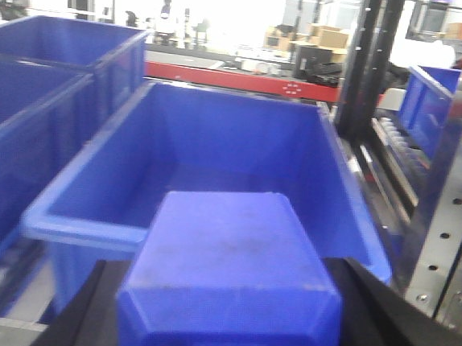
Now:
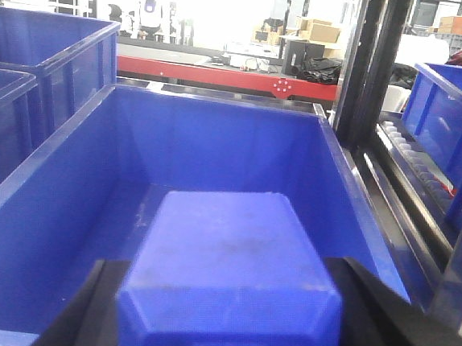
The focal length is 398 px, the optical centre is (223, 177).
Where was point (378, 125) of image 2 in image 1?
[375, 120]
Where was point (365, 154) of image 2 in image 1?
[361, 145]
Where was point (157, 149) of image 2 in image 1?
[184, 135]
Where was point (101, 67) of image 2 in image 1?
[133, 68]
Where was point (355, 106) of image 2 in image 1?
[355, 104]
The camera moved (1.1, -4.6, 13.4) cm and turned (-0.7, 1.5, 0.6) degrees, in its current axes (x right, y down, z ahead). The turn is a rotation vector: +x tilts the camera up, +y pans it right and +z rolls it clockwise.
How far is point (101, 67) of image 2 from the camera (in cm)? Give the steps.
In image 1: (133, 68)
Lens distortion: small
Corrected for the turn = (133, 68) rotated by (0.7, -1.5, -0.6) degrees = (120, 63)
Disparity in x = 120 - 101 = 19 px
Pixels from centre = 120 - 223 = -103 px
Depth = (focal length * move right - pixels from centre * move ahead) / disparity = (398 * 1.1 - (-103) * 13.4) / 19 = (437.8 - (-1380.2)) / 19 = 1818 / 19 = 95.7 cm
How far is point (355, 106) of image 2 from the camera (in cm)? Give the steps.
In image 1: (355, 104)
Lens distortion: small
Corrected for the turn = (355, 104) rotated by (0.7, -1.5, -0.6) degrees = (343, 98)
Disparity in x = 343 - 355 = -12 px
Pixels from centre = 343 - 223 = 120 px
Depth = (focal length * move right - pixels from centre * move ahead) / disparity = (398 * 1.1 - 120 * 13.4) / (-12) = (437.8 - 1608) / (-12) = -1170.2 / (-12) = 97.5 cm
